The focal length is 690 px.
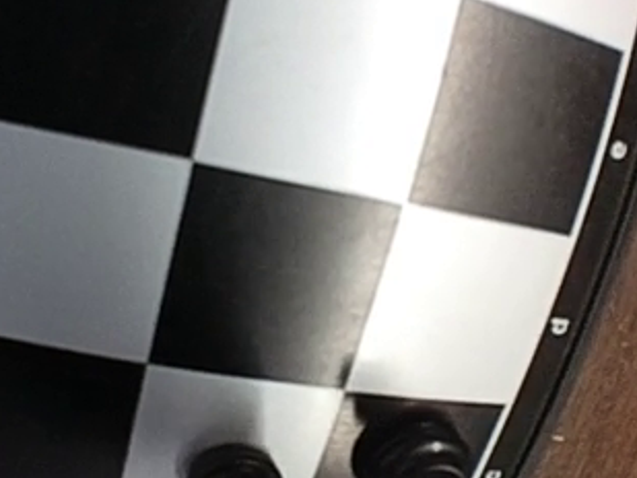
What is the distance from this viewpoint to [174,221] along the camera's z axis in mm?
93

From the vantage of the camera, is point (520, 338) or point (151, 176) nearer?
point (151, 176)

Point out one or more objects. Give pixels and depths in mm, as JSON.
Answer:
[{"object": "black pawn", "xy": [236, 476], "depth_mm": 104}]

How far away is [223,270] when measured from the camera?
9.8 cm

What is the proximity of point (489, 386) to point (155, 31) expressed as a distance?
3.13 inches

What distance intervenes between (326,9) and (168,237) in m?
0.04

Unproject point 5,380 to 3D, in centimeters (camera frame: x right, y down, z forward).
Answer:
(-4.6, 2.2, 9.5)

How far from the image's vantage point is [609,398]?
5.91 inches

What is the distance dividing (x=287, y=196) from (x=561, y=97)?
45mm

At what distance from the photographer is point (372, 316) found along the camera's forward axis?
0.11m

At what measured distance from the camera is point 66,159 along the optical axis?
0.09 meters

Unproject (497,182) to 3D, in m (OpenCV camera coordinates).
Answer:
(0.027, -0.008, 0.104)

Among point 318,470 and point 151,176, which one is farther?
point 318,470

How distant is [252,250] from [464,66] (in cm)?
4.0

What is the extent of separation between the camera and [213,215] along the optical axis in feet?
0.31

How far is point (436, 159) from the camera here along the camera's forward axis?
0.10m

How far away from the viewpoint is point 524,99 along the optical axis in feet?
0.33
